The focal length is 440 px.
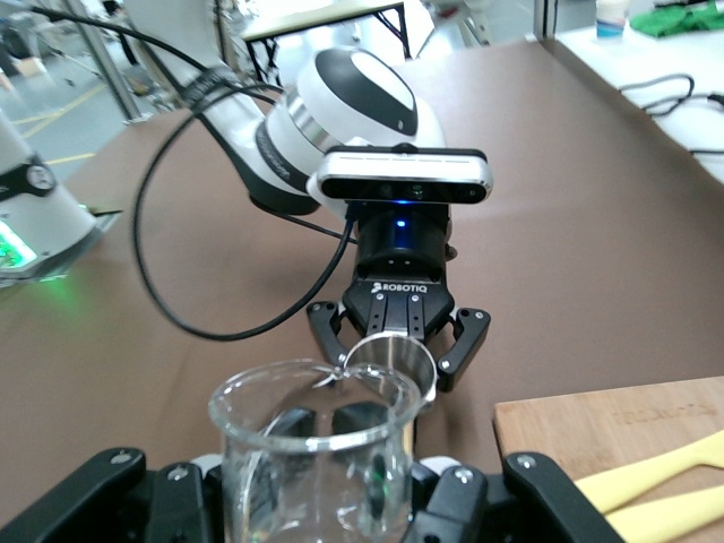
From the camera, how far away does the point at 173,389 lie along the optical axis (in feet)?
1.503

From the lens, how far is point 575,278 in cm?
46.2

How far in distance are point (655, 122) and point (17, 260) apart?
40.40 inches

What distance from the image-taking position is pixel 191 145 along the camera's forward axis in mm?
1016

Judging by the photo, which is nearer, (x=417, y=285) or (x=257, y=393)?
(x=257, y=393)

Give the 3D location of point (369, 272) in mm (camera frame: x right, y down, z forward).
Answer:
(3, -1, 322)

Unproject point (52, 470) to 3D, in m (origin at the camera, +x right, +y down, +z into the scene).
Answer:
(-0.296, 0.186, 0.411)

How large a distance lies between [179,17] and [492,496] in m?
0.449

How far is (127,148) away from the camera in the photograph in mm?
1091

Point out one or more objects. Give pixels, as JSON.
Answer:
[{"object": "beaker", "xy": [311, 453]}]

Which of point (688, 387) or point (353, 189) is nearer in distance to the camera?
point (353, 189)

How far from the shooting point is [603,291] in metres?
0.442

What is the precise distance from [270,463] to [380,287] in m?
0.208

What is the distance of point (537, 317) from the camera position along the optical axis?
0.433 metres

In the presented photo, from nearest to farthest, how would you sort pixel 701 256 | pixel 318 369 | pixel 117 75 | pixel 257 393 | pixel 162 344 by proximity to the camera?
pixel 257 393, pixel 318 369, pixel 701 256, pixel 162 344, pixel 117 75

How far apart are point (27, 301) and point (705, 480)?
81.3 centimetres

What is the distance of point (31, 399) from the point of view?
0.488 m

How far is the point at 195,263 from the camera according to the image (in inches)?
24.96
